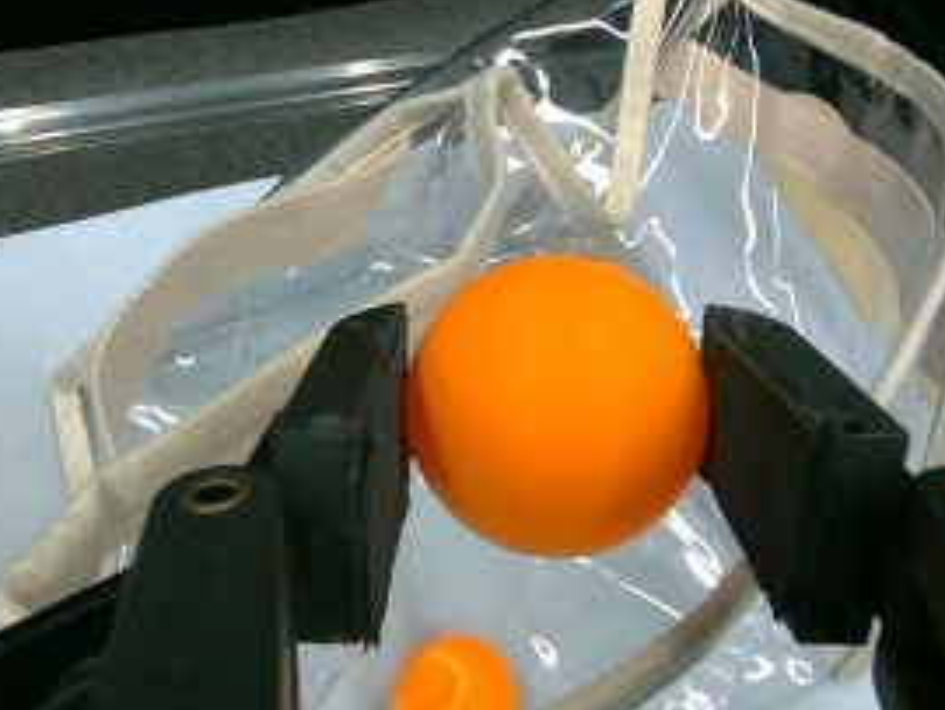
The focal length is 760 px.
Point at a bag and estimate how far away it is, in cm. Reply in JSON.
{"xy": [726, 120], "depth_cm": 30.1}
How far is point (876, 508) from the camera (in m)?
0.070
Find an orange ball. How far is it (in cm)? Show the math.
Location: (453, 697)
Edges: (397, 687), (516, 687)
Size in the image = 516 - 397 = 119 px
Real size: about 3.8 cm
Distance = focal length * real size / size in the image = 760 * 3.8 / 119 = 24.3 cm
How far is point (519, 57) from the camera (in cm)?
25.9
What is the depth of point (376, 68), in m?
1.246
